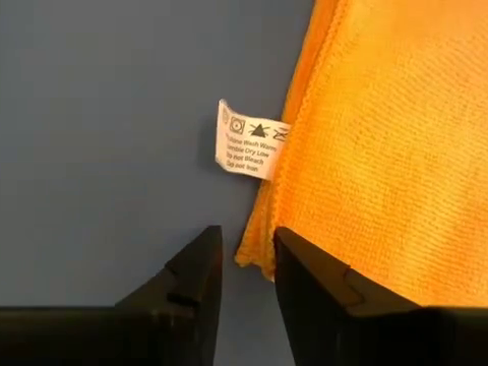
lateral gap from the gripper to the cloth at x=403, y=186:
Right by 2.4 inches.
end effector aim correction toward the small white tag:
Right by 0.1 inches, up by 1.2 inches.
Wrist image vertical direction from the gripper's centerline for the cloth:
Up.
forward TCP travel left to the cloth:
0.7 inches.
